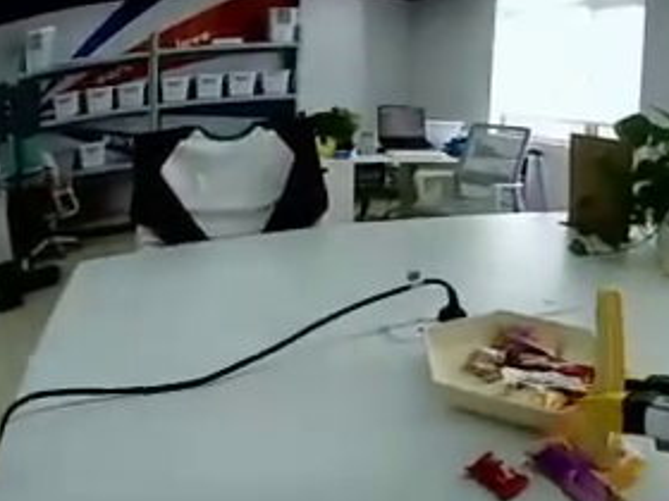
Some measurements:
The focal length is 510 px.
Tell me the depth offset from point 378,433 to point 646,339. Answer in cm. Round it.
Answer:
~15 cm
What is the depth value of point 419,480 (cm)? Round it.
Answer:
~33 cm
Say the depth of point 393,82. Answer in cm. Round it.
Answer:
~524 cm
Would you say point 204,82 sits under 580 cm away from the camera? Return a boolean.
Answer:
true
